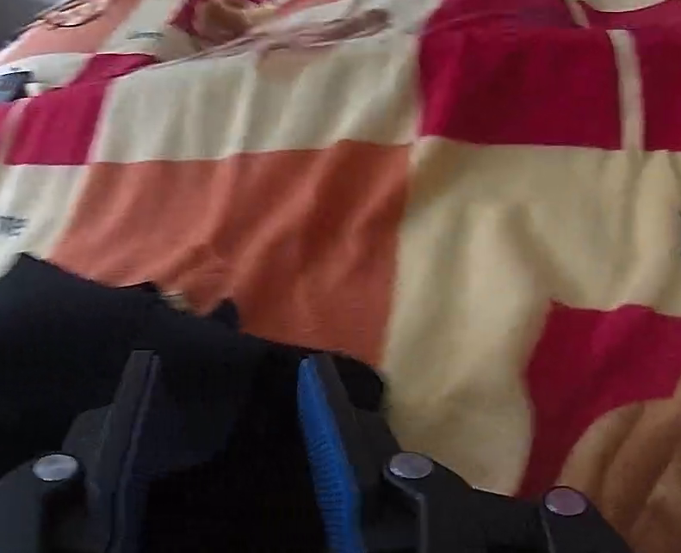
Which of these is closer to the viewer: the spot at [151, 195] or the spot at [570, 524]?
the spot at [570, 524]
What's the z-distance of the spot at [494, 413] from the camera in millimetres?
roughly 187 mm
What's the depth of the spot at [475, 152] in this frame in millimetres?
roughly 272 mm
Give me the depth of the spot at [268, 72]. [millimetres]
roughly 314 mm
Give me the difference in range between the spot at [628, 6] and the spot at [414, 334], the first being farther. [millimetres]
roughly 196 mm
